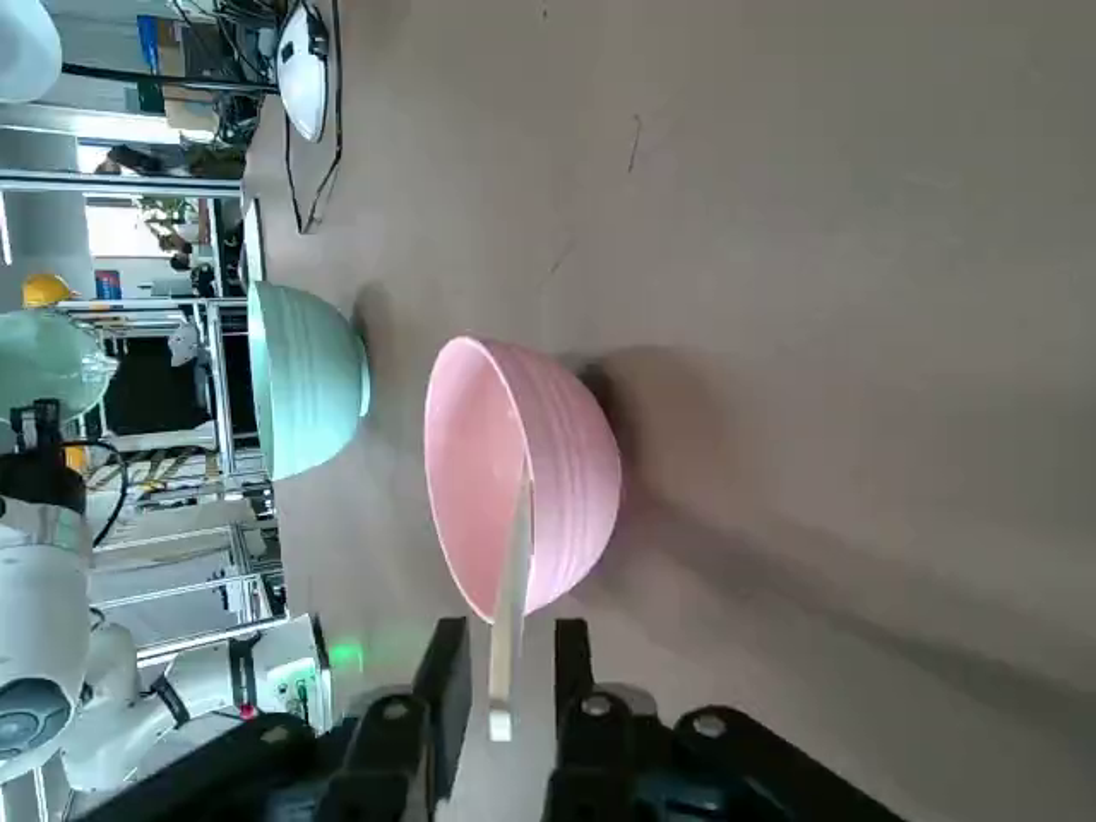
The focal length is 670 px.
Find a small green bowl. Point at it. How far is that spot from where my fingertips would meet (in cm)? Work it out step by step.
Where the fingertips would meet: at (513, 646), depth ≈ 15.6 cm
Small green bowl: at (310, 369), depth ≈ 59.0 cm
Forward = object depth - fingertip depth = 59.0 - 15.6 = 43.4 cm
Right of the fingertips ≈ -20.5 cm
Down from the fingertips ≈ -9.5 cm
Straight-line distance = sqrt(forward^2 + right^2 + down^2) = sqrt(43.4^2 + (-20.5)^2 + (-9.5)^2) = 48.9 cm
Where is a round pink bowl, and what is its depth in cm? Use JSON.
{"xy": [473, 449], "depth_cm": 32.6}
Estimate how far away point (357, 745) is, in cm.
9.8
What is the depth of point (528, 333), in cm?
34.5
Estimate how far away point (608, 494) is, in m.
0.252
